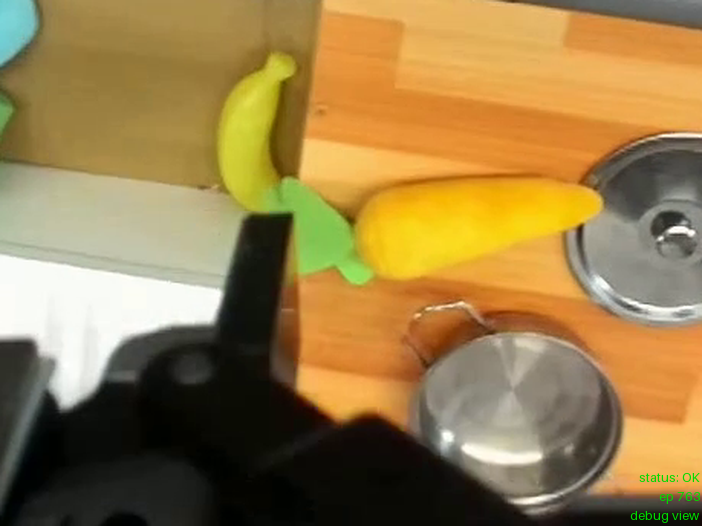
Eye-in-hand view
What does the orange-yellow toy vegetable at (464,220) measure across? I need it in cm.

~3.4 centimeters.

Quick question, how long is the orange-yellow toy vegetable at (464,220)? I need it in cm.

~10.6 centimeters.

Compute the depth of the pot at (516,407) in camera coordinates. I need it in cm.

~53.5 centimeters.

